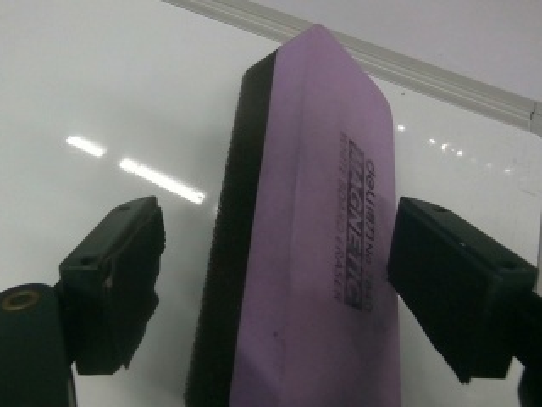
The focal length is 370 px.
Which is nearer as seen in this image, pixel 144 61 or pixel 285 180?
pixel 285 180

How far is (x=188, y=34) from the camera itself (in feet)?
0.549

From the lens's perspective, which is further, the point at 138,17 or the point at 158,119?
the point at 138,17

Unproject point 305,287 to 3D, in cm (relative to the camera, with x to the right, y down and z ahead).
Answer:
(0.7, 1.7, 7.5)

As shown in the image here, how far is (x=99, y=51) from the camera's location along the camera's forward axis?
15.7 centimetres

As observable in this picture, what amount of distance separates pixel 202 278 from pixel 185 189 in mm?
35

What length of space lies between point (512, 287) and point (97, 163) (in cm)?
13.2

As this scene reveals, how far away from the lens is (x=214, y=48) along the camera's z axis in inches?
6.53

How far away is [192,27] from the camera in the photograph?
169mm

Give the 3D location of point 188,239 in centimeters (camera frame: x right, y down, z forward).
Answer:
(-2.9, 1.3, 13.0)

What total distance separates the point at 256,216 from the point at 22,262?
89 mm

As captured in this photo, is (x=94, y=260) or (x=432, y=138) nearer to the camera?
(x=94, y=260)

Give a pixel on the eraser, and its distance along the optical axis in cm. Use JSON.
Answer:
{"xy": [312, 236], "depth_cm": 8.6}

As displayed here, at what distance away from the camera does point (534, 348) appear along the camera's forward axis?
6.5 centimetres

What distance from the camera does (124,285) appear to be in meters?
0.070

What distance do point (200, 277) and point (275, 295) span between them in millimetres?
49

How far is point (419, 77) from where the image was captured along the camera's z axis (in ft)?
0.568

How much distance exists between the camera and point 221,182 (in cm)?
14.0
